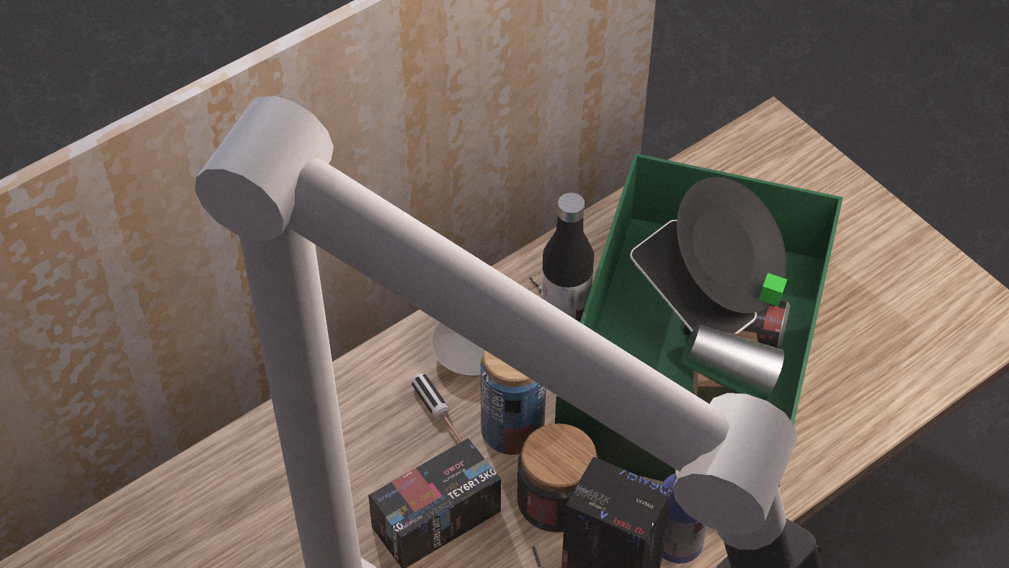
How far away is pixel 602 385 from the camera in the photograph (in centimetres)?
122.4

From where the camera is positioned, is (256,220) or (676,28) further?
(676,28)

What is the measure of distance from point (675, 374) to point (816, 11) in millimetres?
1639

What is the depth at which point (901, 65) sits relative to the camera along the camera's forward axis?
3410mm

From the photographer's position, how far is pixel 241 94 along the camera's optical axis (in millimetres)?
2066

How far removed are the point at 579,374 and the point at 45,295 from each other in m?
1.045

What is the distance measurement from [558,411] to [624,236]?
0.342 metres

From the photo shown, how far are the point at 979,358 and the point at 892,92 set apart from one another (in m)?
1.368

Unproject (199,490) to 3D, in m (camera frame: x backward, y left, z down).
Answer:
(-1.968, 0.348, 0.236)

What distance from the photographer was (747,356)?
1947 mm

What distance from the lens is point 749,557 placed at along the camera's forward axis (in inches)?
51.30

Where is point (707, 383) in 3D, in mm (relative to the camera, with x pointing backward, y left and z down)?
(-2000, -236, 116)

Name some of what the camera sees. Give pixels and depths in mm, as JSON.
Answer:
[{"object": "screwdriver", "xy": [432, 399], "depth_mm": 2021}, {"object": "plate", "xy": [729, 243], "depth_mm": 2056}]

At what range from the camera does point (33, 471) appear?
89.83 inches

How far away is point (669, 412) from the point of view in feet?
4.037

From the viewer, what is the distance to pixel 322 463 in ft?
4.850

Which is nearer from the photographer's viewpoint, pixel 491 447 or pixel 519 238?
pixel 491 447

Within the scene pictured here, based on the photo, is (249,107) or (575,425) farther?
(575,425)
